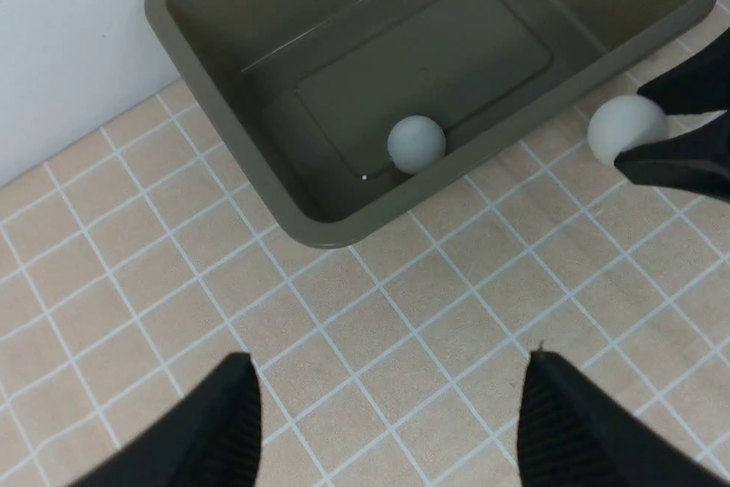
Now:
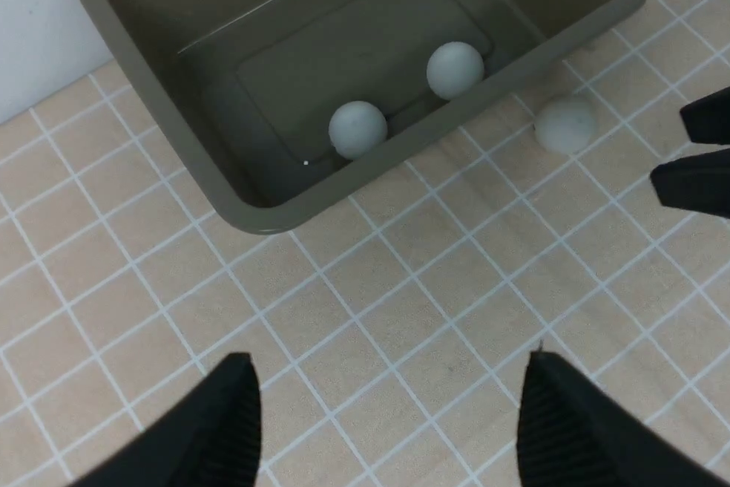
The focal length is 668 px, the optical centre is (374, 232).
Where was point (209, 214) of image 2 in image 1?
[271, 228]
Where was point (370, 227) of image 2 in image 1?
[429, 241]
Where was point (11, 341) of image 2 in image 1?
[83, 351]
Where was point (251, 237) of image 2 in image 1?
[311, 251]
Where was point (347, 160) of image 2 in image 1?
[406, 175]
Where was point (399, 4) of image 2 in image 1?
[457, 19]
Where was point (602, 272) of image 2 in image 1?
[669, 287]
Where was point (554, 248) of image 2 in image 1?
[619, 262]
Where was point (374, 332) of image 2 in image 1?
[433, 347]
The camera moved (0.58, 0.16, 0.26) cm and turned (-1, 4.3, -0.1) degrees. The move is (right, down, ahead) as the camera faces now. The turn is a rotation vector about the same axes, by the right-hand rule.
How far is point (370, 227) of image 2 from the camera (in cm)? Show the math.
Match in image 1: (429, 241)
Lens distortion: small
With the camera's turn undone = (429, 241) rotated by (1, -4.3, 0.1) degrees = (379, 229)
Disparity in x = 379 - 370 = 9 px, too small to triangulate
Depth by eye ≈ 45.7 cm
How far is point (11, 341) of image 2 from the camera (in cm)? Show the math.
Match in image 1: (83, 351)
Lens distortion: small
With the camera's turn undone = (83, 351) rotated by (1, -4.3, 0.1) degrees = (22, 343)
Disparity in x = 22 - 11 = 11 px
Pixels from centre = 22 - 374 = -352 px
Depth = (focal length * move right - pixels from centre * move ahead) / disparity = (668 * 0.58 - (-352) * 0.26) / 11 = (387.44 - (-91.52)) / 11 = 478.96 / 11 = 43.5 cm
